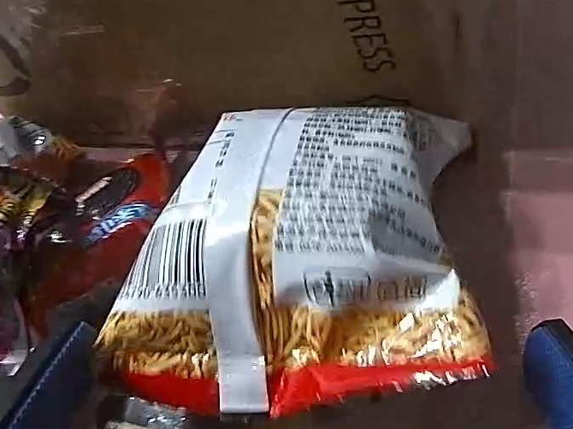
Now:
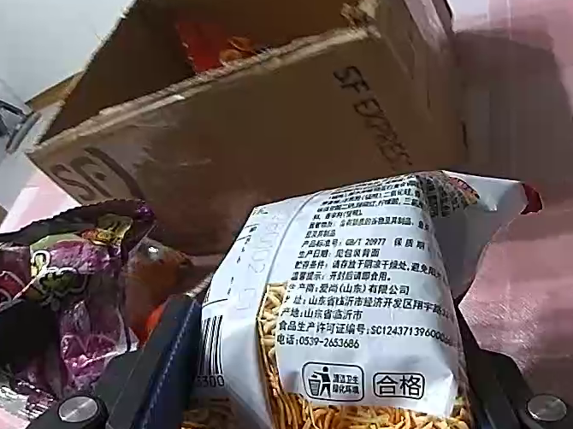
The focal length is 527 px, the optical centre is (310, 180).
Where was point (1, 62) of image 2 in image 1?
out of view
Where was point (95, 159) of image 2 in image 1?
out of view
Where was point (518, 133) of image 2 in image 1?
[526, 44]
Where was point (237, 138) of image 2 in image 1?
[145, 0]
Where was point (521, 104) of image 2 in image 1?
[531, 8]
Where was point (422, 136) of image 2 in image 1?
[419, 27]
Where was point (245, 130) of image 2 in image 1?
out of view
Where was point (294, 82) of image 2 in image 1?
out of view
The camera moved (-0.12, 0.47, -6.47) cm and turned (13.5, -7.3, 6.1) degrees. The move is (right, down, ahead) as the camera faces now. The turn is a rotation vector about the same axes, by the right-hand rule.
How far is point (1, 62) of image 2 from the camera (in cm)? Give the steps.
In image 1: out of view, so can't triangulate
Depth: about 243.4 cm
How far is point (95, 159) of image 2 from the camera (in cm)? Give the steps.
In image 1: out of view, so can't triangulate
Depth: about 24.4 cm
